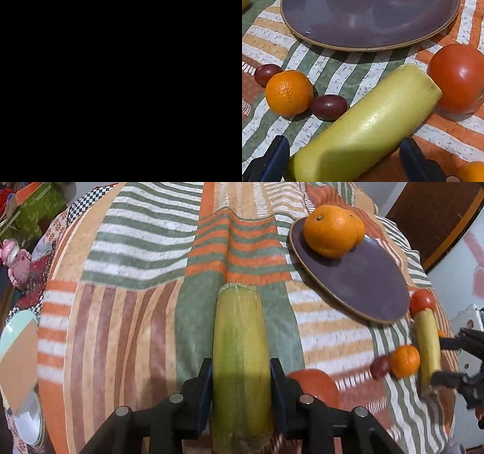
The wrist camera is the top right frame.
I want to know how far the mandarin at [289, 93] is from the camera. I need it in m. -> I'd estimate 0.135 m.
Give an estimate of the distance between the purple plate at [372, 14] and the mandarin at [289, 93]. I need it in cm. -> Looks like 11.0 cm.
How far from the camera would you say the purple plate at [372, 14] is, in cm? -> It's roughly 18.1 cm from the lens.
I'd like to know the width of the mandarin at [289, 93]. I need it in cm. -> Looks like 3.6 cm.
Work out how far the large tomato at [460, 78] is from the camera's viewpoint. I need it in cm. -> 10.5 cm from the camera.
